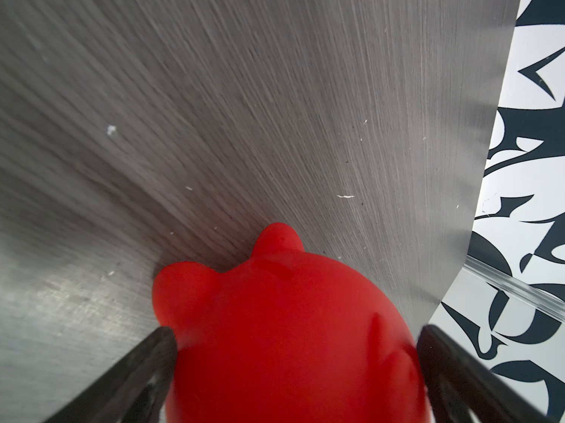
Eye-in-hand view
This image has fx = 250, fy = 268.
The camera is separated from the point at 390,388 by 7.2 cm.
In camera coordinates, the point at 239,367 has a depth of 7.3 cm.
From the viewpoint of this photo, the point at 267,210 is 15.4 cm away.
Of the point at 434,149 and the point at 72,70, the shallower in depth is the point at 72,70.
